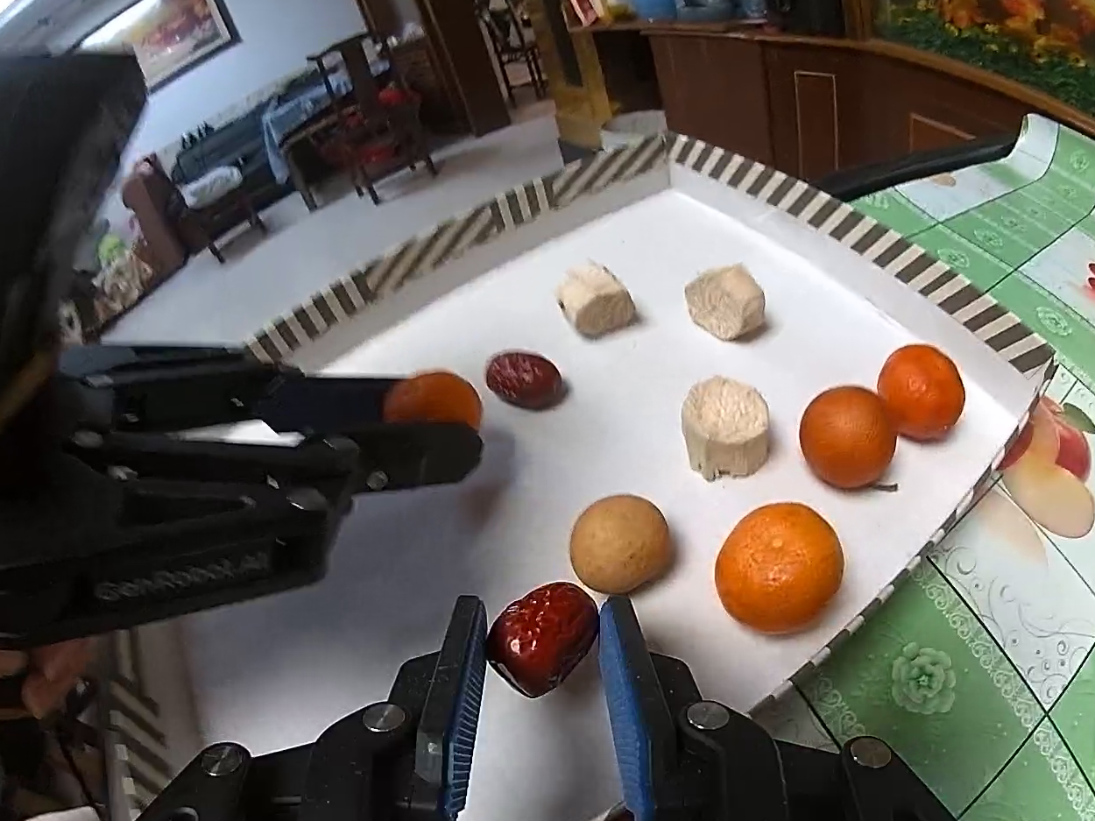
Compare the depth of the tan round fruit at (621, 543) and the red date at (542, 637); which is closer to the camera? The red date.
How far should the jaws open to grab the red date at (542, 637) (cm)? 2.7 cm.
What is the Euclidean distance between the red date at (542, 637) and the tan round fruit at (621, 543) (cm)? 3.7 cm.
